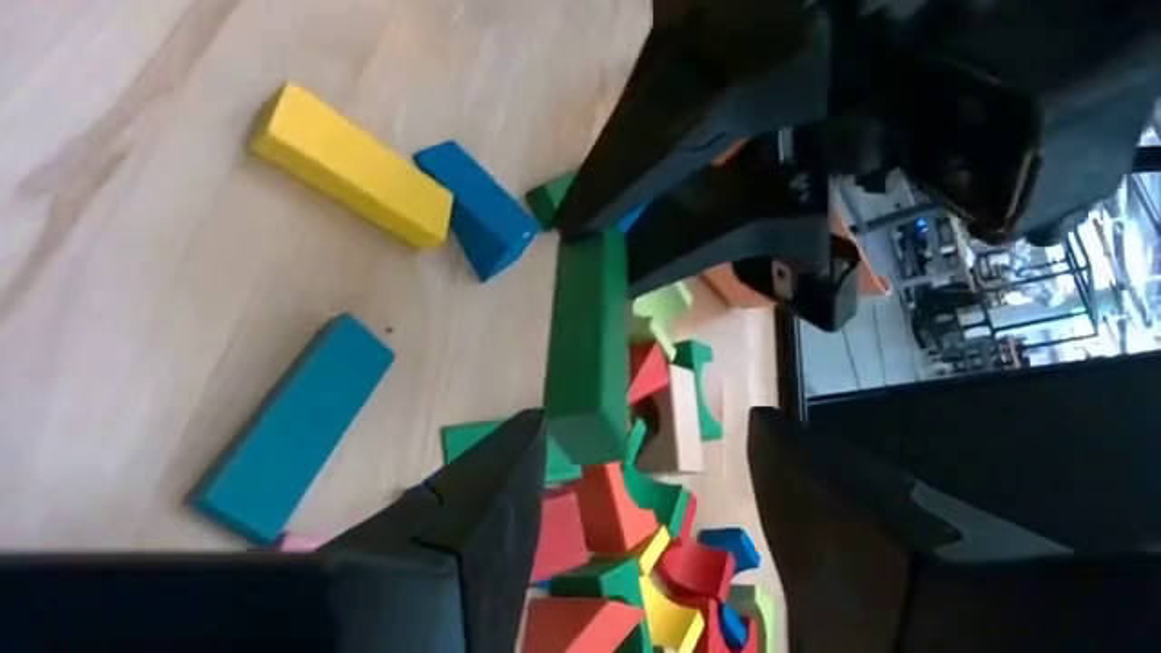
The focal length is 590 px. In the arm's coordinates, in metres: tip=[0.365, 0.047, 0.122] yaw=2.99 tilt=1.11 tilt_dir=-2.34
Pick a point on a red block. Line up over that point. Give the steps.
Red block: pixel (563, 552)
Going straight down, the gripper lands at: (301, 507)
Error right in the picture ≈ 0.091 m
Error up in the picture ≈ -0.008 m
Picture right, in the arm's axes = (cos(yaw), sin(yaw)) = (cos(2.99), sin(2.99)) = (-0.989, 0.151)
Picture up, in the arm's axes = (-sin(yaw), cos(yaw)) = (-0.151, -0.989)
Move = error right × picture right + error up × picture up = 0.091 × (-0.989, 0.151) + (-0.008) × (-0.151, -0.989) = (-0.089, 0.022) m
Goal = tip + move = (0.365, 0.047) + (-0.089, 0.022) = (0.276, 0.069) m
Distance to move = √((-0.089)² + 0.022²) = 0.092 m
Lined up already (within 0.02 m)? 0.092 ≥ 0.02, so no
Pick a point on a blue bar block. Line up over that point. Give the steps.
Blue bar block: pixel (251, 488)
Going straight down, the gripper lands at: (301, 507)
Error right in the picture ≈ -0.021 m
Error up in the picture ≈ 0.001 m
Picture right, in the arm's axes = (cos(yaw), sin(yaw)) = (cos(2.99), sin(2.99)) = (-0.989, 0.151)
Picture up, in the arm's axes = (-sin(yaw), cos(yaw)) = (-0.151, -0.989)
Move = error right × picture right + error up × picture up = -0.021 × (-0.989, 0.151) + 0.001 × (-0.151, -0.989) = (0.021, -0.004) m
Goal = tip + move = (0.365, 0.047) + (0.021, -0.004) = (0.386, 0.043) m
Distance to move = √(0.021² + (-0.004)²) = 0.021 m
Lined up already (within 0.02 m)? 0.021 ≥ 0.02, so no
